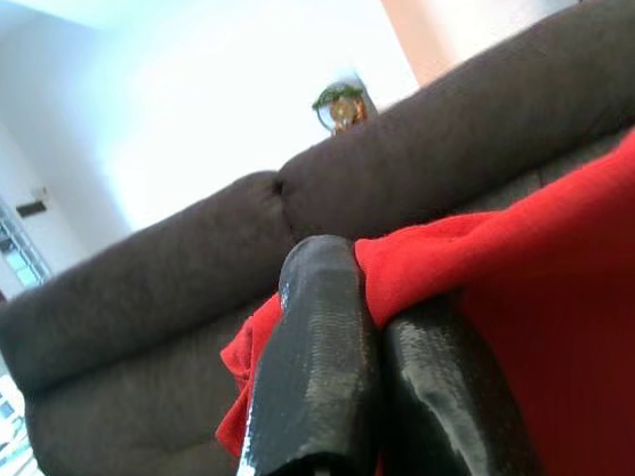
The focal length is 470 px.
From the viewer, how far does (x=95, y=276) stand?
2.948 feet

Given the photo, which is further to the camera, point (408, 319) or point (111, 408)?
point (111, 408)

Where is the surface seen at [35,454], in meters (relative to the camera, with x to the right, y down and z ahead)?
(-0.567, 0.437, 0.954)

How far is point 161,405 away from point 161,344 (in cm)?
11.2

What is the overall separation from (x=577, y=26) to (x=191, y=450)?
994 millimetres

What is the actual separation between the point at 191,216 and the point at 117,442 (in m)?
0.446

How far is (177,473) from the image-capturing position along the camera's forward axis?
0.857m

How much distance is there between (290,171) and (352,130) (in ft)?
0.447

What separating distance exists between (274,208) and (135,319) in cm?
33.5

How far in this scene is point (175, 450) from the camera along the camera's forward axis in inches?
34.02

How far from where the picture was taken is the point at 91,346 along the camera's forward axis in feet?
2.952

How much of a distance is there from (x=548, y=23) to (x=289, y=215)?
1.824ft

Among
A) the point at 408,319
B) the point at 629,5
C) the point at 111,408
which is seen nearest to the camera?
the point at 408,319

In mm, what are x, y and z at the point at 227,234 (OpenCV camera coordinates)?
(-162, -7, 843)

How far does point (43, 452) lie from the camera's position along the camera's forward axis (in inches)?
36.88

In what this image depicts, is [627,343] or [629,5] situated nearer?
[627,343]

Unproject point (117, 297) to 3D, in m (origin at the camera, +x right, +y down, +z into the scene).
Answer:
(-0.376, 0.111, 0.878)

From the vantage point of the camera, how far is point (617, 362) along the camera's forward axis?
0.258ft

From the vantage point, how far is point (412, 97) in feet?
2.638

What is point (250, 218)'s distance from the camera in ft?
2.768

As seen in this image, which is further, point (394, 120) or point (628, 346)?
point (394, 120)

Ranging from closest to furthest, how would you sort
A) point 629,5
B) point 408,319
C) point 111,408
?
point 408,319
point 629,5
point 111,408

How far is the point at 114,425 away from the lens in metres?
0.888
